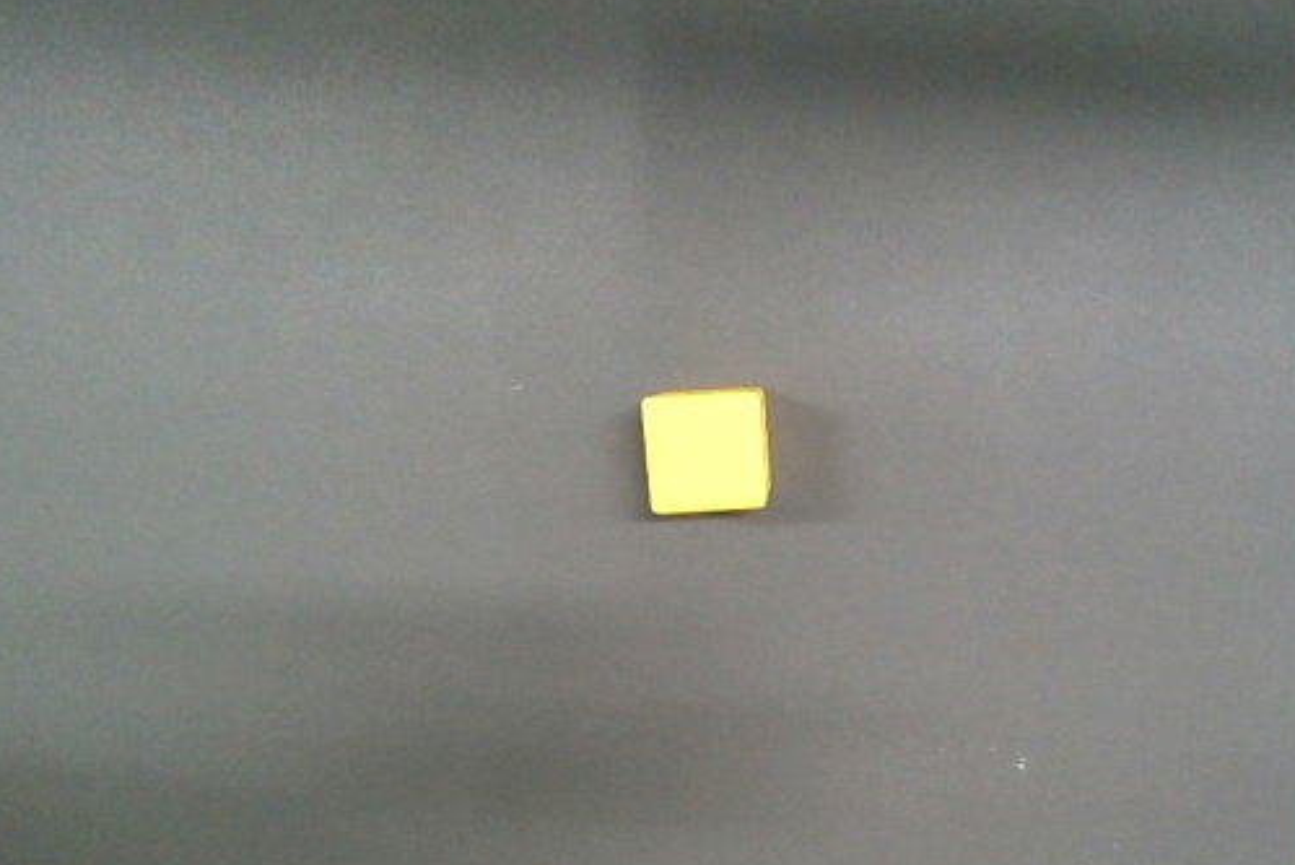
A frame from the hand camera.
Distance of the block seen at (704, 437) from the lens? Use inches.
Seen from the camera, the block seen at (704, 437) lies at a depth of 16.9 in.
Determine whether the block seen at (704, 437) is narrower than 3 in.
Yes.
